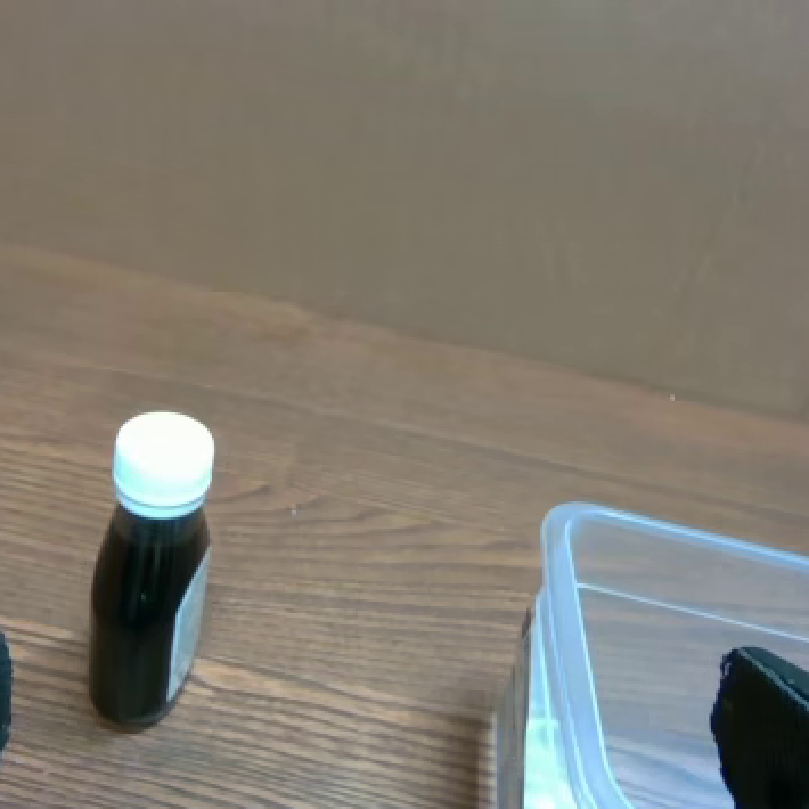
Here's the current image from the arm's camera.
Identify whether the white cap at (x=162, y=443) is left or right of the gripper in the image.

Left

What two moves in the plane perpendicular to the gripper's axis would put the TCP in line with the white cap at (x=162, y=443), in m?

Left 0.059 m and down 0.034 m

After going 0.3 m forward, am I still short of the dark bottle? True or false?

False

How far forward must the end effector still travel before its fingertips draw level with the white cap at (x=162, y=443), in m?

Roughly 0.125 m

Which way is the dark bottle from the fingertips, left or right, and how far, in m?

Left 0.067 m

